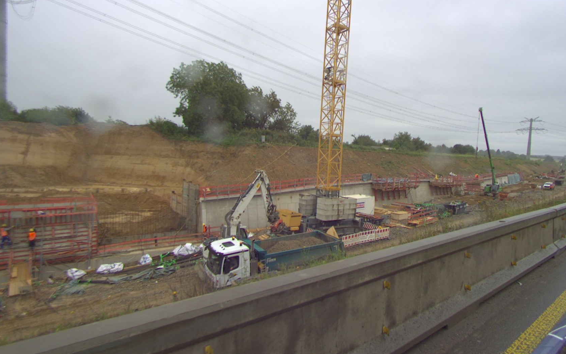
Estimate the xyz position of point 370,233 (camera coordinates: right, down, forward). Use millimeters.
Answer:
(7919, 4891, 30296)

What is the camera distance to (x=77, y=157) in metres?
51.2

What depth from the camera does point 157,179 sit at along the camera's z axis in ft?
167

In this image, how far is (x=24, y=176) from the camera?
4418 centimetres

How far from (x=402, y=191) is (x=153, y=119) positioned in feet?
150

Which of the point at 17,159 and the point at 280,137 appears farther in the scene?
the point at 280,137

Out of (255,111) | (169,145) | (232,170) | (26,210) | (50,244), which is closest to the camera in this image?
(50,244)

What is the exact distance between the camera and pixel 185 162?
5342cm

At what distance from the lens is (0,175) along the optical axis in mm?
42892

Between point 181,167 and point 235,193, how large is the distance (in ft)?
58.7

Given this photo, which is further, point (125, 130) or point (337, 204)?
point (125, 130)

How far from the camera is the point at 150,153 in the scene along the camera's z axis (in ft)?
181

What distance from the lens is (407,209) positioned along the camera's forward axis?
47.1 metres

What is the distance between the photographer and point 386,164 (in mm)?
67628

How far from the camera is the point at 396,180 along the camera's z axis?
5428 centimetres

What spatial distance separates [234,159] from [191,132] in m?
18.7

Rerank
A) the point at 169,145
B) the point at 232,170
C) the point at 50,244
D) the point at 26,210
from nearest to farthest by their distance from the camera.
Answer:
the point at 50,244, the point at 26,210, the point at 232,170, the point at 169,145

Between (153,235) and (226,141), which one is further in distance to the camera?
(226,141)

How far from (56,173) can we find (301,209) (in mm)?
35834

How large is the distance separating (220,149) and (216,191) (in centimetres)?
1760

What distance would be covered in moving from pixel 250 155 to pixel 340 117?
2081cm

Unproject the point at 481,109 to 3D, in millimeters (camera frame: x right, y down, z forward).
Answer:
(36452, -11933, 60525)

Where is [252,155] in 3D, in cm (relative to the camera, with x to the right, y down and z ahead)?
(-448, -307, 5001)
